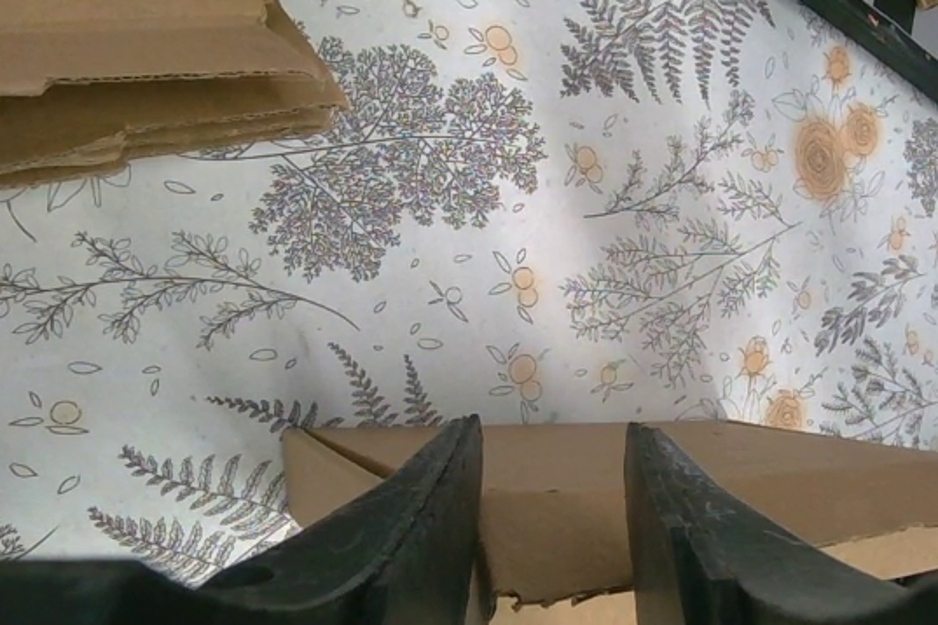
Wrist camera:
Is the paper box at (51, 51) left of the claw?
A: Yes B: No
A: Yes
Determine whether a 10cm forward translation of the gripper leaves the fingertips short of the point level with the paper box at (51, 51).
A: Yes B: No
B: No
